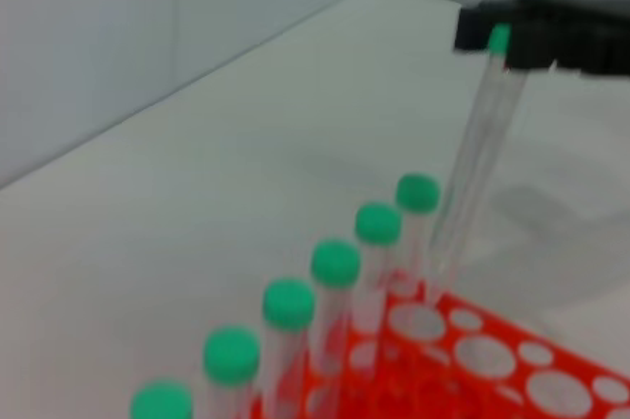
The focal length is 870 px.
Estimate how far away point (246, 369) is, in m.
0.318
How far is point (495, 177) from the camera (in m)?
0.664
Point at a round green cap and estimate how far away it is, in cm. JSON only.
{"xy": [233, 349], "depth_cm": 32.1}
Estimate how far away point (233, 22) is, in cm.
77.4
